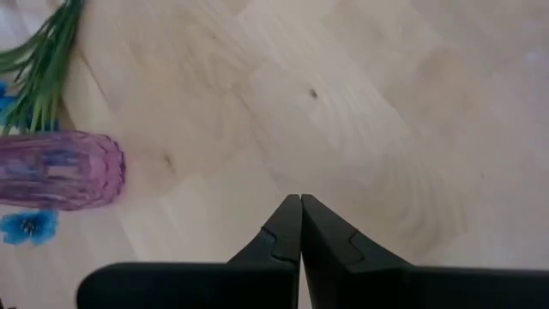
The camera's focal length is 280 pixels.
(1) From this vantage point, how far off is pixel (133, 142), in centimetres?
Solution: The camera is 24.7 centimetres from pixel (133, 142).
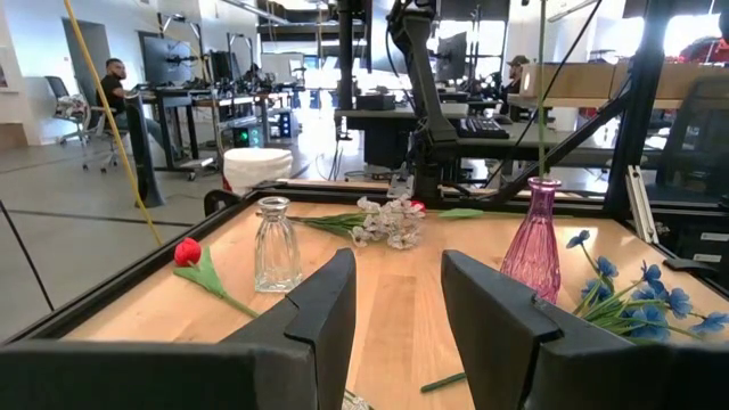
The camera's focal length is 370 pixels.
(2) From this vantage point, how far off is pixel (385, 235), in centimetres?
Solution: The camera is 61.5 centimetres from pixel (385, 235).
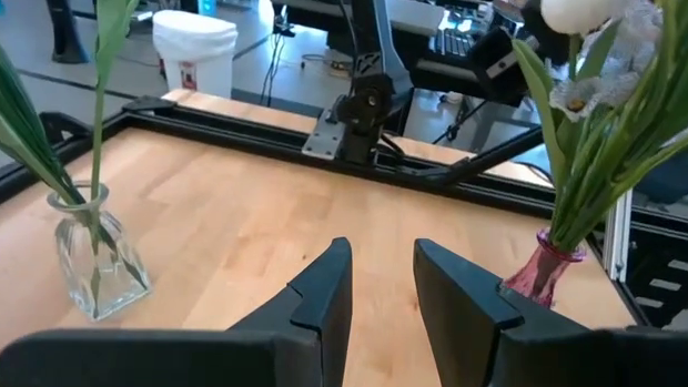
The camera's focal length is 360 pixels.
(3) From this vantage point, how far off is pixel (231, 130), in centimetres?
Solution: The camera is 61.2 centimetres from pixel (231, 130).
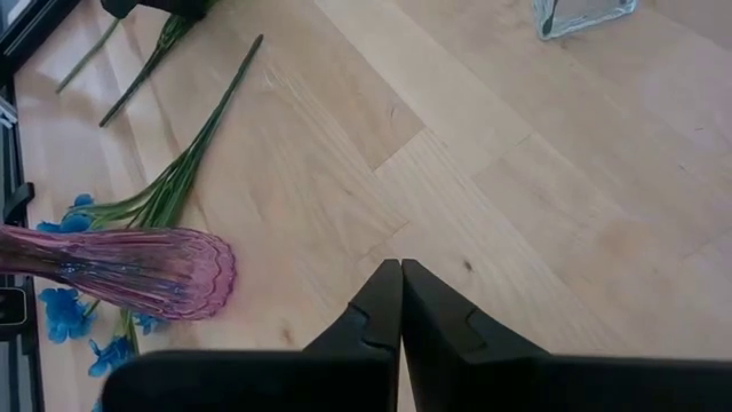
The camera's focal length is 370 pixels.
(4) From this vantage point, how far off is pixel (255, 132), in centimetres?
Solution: The camera is 32.1 centimetres from pixel (255, 132).
